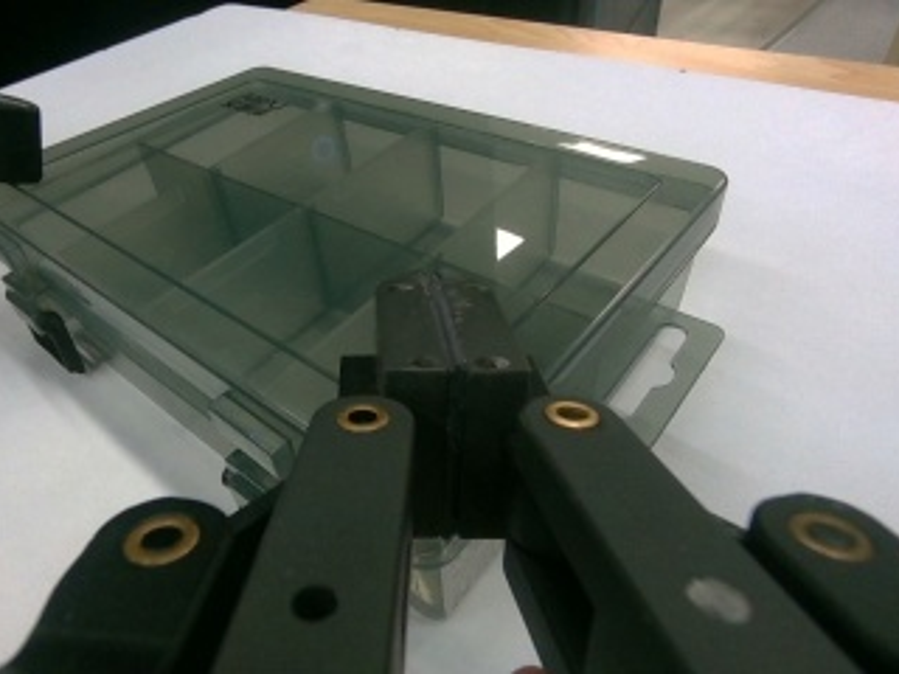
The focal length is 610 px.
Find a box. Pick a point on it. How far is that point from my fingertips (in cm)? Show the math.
Where the fingertips would meet: pixel (435, 372), depth ≈ 11.2 cm
Box: pixel (212, 231), depth ≈ 21.7 cm
Ahead = object depth - fingertip depth = 21.7 - 11.2 = 10.5 cm
Right of the fingertips ≈ -7.1 cm
Down from the fingertips ≈ -4.4 cm
Straight-line distance = √(ahead² + right² + down²) = √(10.5² + (-7.1)² + (-4.4)²) = 13.4 cm
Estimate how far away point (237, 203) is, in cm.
20.9
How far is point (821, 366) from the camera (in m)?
0.17
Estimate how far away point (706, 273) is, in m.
0.20
